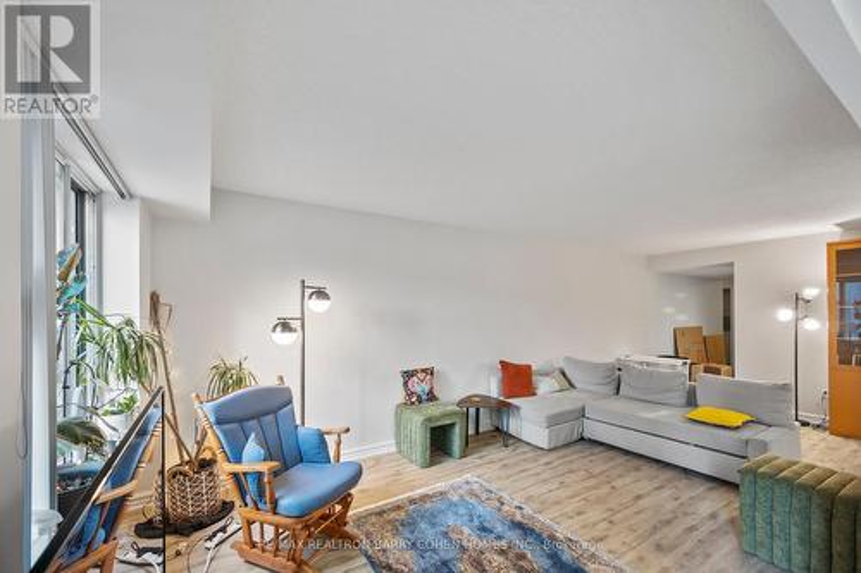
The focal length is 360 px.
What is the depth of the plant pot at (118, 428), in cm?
208.6
